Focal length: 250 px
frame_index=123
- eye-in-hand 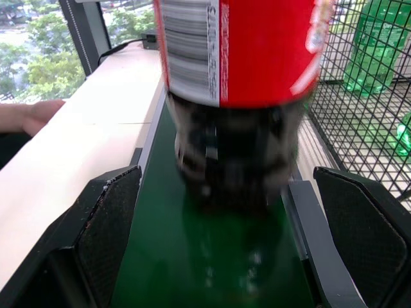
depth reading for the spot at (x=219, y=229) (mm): 120
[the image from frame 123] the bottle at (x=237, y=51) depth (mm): 74
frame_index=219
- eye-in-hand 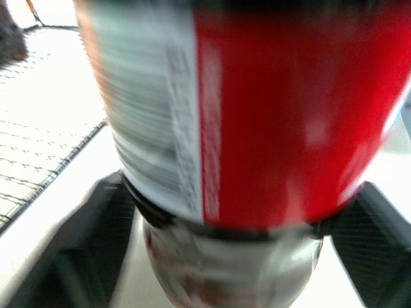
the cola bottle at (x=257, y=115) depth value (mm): 44
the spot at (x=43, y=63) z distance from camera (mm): 316
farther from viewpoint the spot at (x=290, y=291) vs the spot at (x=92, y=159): spot at (x=92, y=159)
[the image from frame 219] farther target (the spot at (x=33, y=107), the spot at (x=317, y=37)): spot at (x=33, y=107)
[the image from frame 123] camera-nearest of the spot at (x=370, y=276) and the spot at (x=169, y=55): spot at (x=370, y=276)
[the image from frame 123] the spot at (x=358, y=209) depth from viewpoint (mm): 72
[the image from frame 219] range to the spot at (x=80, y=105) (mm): 243
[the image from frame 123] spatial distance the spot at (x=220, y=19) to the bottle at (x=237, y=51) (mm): 10
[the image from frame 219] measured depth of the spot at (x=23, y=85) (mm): 279
